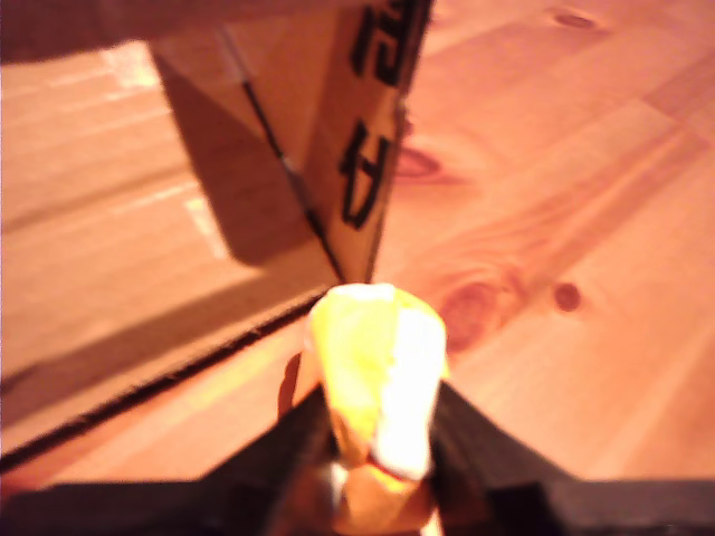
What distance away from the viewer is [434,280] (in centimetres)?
18.2

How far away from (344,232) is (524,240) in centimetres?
8.4

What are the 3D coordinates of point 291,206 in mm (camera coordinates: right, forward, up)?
(-23, 167, 22)

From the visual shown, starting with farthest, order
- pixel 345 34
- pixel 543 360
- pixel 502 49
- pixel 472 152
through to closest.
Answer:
pixel 502 49
pixel 472 152
pixel 543 360
pixel 345 34

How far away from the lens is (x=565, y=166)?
0.758 feet

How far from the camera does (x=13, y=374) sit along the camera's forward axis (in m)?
0.127

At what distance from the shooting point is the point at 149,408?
0.142m

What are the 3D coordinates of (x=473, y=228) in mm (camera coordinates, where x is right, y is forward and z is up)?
(45, 200, 17)

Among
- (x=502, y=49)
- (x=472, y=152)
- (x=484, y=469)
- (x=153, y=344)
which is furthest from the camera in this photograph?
(x=502, y=49)

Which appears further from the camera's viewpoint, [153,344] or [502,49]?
[502,49]

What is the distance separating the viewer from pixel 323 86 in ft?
0.433

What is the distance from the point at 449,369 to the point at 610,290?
7.5 cm

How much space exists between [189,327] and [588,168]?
188 mm

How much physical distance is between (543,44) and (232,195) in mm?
233

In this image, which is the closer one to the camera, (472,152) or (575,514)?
(575,514)

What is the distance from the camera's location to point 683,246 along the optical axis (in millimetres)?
209

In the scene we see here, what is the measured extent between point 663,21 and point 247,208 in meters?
0.335

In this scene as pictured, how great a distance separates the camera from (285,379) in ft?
0.497

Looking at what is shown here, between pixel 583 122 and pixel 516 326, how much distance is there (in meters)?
0.137

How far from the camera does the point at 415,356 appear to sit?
0.319ft

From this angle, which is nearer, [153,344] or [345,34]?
[345,34]

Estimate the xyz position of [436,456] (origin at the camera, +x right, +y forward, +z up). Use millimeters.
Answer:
(16, 104, -38)

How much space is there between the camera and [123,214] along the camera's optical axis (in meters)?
0.148
